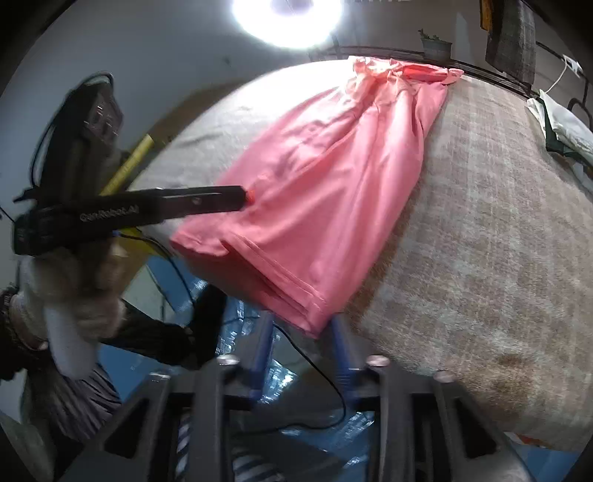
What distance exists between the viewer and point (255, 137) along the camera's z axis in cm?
28.4

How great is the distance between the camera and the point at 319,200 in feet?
0.60

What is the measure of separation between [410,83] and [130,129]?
2.72m

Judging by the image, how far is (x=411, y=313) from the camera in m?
0.13

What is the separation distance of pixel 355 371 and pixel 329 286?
68 mm

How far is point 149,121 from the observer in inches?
72.71

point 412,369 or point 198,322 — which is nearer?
point 412,369

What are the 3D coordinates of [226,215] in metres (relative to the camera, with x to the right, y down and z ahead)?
(-0.069, -0.039, 0.212)

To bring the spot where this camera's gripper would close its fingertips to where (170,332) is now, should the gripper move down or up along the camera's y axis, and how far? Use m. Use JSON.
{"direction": "down", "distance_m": 0.139}

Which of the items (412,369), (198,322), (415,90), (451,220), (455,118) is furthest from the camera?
(198,322)

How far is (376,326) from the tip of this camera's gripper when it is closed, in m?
0.05

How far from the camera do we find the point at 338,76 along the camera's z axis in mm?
355

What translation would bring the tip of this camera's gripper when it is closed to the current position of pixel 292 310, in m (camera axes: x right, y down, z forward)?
(-0.004, 0.000, 0.018)

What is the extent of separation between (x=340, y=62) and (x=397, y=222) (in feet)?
1.77

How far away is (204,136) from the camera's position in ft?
1.23

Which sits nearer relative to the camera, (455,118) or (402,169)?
(402,169)

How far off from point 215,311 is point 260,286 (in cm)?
42.5

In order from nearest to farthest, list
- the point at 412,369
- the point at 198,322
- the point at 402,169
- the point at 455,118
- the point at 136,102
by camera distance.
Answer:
the point at 412,369, the point at 402,169, the point at 455,118, the point at 198,322, the point at 136,102

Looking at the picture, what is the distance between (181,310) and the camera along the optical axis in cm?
60.0

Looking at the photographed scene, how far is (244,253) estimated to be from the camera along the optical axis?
6.49 inches

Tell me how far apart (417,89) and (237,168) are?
314 millimetres

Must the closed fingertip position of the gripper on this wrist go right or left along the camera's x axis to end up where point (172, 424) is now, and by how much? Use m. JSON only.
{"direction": "left", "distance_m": 0.045}

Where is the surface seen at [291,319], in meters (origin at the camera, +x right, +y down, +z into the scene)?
(-0.004, 0.041, 0.145)

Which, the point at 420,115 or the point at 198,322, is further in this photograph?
the point at 198,322

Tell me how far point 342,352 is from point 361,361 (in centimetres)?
1.2

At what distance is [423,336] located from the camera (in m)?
0.12

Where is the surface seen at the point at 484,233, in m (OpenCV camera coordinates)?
(0.144, -0.017, 0.131)
